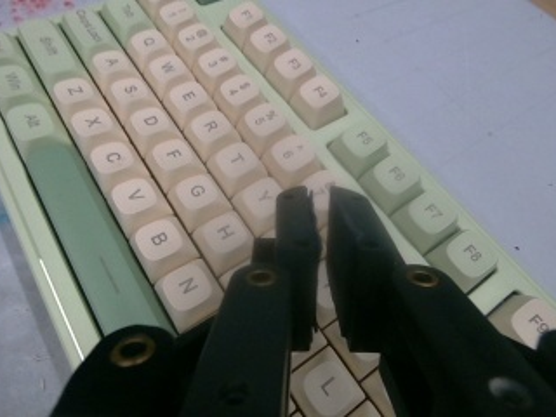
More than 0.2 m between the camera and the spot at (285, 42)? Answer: No.
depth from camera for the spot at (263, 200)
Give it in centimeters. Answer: The depth is 13.4 cm.
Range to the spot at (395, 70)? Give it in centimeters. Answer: 23.0 cm, roughly.
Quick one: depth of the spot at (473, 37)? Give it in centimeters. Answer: It's about 26.0 cm away.
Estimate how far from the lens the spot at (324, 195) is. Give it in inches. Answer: I'd estimate 5.2 in.
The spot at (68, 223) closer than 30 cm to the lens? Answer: Yes.
